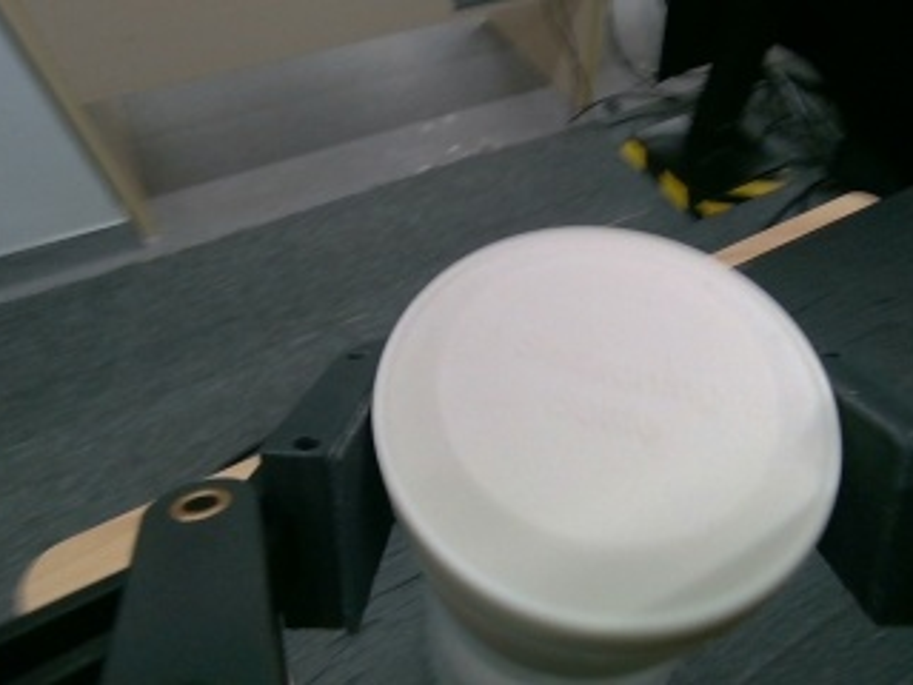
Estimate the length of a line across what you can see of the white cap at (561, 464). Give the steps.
Real size: about 6.2 cm
Endpoints: (398, 511), (832, 388)
Size in the image = sqrt((832 - 398)^2 + (511 - 388)^2) = 451 px
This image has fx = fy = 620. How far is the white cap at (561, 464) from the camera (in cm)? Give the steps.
Depth = focal length * real size / size in the image = 620 * 6.2 / 451 = 8.5 cm
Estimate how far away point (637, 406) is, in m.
0.084
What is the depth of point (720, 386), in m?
0.086
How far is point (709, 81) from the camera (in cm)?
152.8
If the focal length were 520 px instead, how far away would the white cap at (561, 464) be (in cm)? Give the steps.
Depth = focal length * real size / size in the image = 520 * 6.2 / 451 = 7.1 cm
